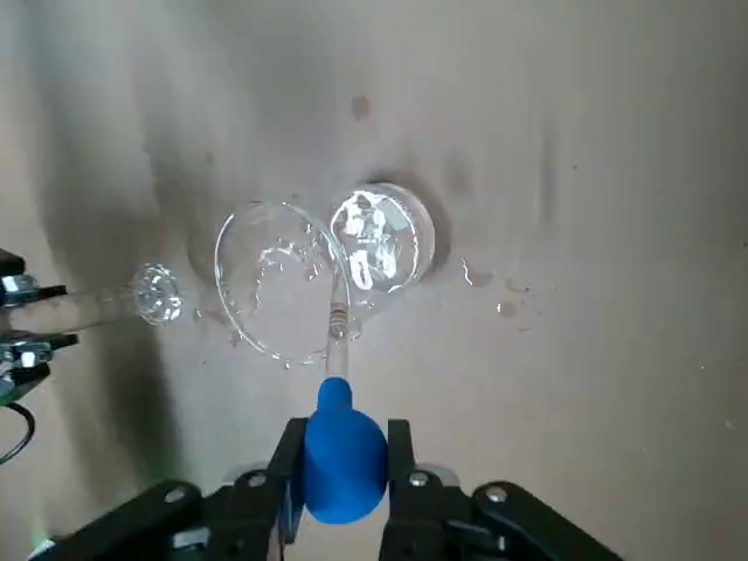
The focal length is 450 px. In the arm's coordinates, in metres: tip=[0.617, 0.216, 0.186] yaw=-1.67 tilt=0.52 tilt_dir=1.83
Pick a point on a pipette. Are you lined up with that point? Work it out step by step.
Pipette: at (340, 387)
Going straight down, the gripper lands at: (490, 292)
Error right in the image: about -0.008 m
Error up in the image: about 0.016 m (as if seen from straight overhead; perspective puts the point's pixel below the landing spot)
Image right, in the arm's axes = (cos(yaw), sin(yaw)) = (cos(-1.67), sin(-1.67)) = (-0.099, -0.995)
Image up, in the arm's axes = (-sin(yaw), cos(yaw)) = (0.995, -0.099)
Move = error right * image right + error up * image up = -0.008 * (-0.099, -0.995) + 0.016 * (0.995, -0.099) = (0.017, 0.006) m
New position = tip + move = (0.617, 0.216) + (0.017, 0.006) = (0.634, 0.222) m
Length of the move = sqrt(0.017^2 + 0.006^2) = 0.018 m
Lined up (within 0.02 m)? 0.018 < 0.02, so yes
